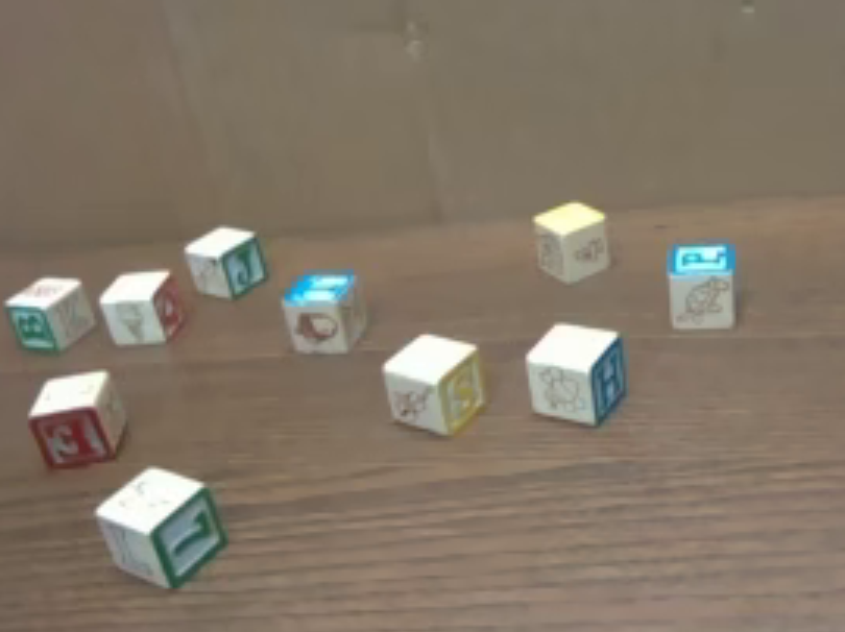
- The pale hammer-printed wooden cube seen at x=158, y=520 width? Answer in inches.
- 1.7 in
